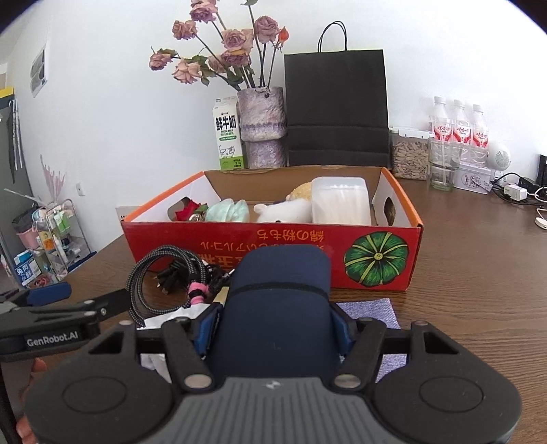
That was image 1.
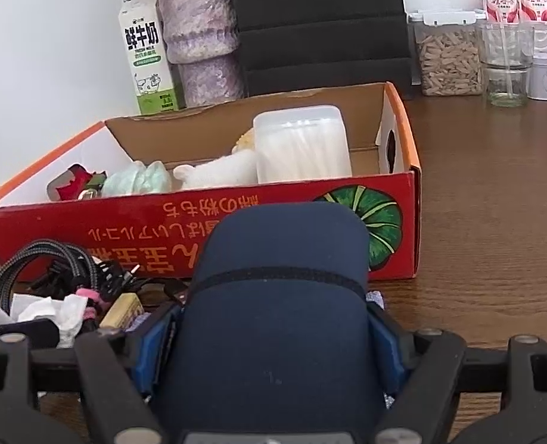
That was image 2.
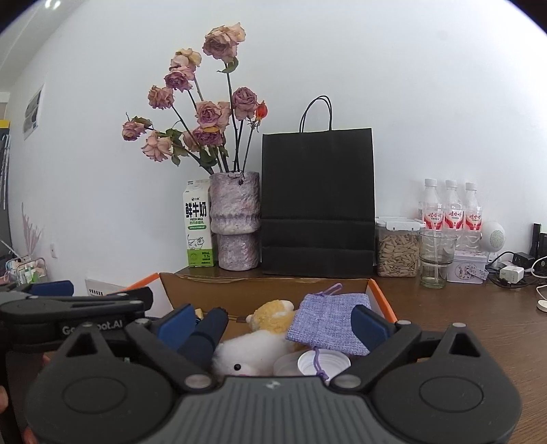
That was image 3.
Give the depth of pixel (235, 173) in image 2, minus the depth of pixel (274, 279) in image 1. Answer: 212 millimeters
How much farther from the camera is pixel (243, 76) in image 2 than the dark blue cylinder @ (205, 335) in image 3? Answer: 510 millimeters
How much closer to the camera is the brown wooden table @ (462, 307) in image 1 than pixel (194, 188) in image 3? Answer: 446 millimeters
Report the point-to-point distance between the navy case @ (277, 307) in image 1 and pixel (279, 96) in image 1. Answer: 632 millimeters
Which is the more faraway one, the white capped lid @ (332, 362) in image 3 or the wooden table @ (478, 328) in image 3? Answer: The wooden table
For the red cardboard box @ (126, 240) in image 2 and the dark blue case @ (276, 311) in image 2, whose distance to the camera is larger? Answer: The red cardboard box
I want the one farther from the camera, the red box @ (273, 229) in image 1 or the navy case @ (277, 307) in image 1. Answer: The red box
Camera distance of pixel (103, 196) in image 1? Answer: 1154 millimeters
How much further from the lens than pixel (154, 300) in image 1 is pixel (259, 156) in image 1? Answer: 416 millimeters
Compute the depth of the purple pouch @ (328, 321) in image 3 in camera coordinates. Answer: 221 millimeters
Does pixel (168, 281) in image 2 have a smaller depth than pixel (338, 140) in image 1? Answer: Yes
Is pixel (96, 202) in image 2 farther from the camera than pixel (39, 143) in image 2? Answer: No
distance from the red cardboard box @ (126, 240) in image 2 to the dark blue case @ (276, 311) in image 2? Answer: 189 millimeters
